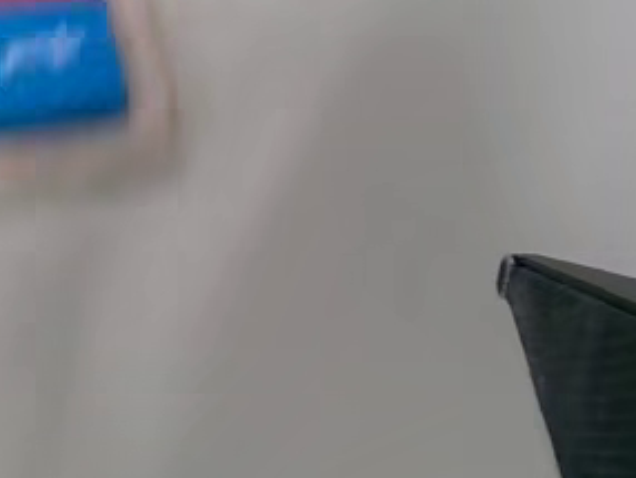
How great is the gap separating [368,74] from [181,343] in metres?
0.073

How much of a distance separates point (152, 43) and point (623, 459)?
0.130 metres

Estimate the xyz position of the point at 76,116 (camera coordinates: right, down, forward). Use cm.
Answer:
(-4.7, -2.4, 16.6)

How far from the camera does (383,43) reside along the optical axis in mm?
195

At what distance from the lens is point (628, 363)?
3.32 inches

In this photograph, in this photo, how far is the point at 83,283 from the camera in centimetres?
15.7

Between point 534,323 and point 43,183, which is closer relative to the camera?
point 534,323

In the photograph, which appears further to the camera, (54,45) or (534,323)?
(54,45)

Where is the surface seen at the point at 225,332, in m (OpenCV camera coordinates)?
(-0.017, 0.017, 0.158)

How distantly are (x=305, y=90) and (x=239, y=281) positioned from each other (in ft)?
0.153

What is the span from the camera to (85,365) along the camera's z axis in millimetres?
149

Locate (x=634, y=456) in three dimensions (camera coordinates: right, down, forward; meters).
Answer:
(0.027, 0.019, 0.083)

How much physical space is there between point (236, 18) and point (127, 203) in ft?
0.172

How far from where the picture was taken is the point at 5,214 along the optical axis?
0.160m

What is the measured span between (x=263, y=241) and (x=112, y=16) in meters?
0.058

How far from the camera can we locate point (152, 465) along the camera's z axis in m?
0.142

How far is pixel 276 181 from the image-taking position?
17.4 cm

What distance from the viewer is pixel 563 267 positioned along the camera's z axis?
0.333ft

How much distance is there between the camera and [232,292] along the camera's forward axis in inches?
6.36
